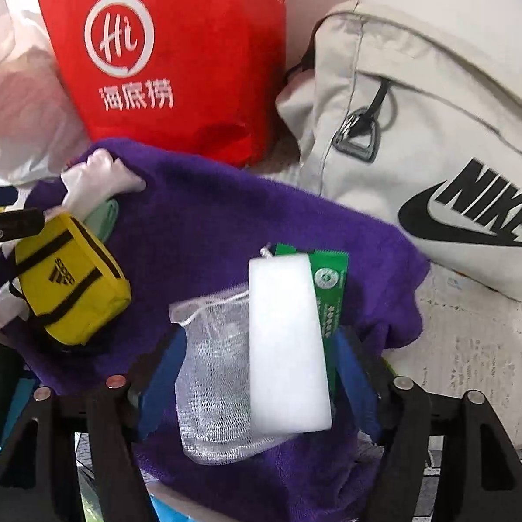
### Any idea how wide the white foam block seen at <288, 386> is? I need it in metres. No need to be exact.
0.03 m.

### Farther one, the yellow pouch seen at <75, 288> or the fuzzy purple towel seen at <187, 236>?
The fuzzy purple towel.

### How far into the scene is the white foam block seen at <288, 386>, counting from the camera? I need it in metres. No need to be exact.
0.11 m.

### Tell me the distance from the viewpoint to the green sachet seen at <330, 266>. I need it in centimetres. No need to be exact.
19 cm.

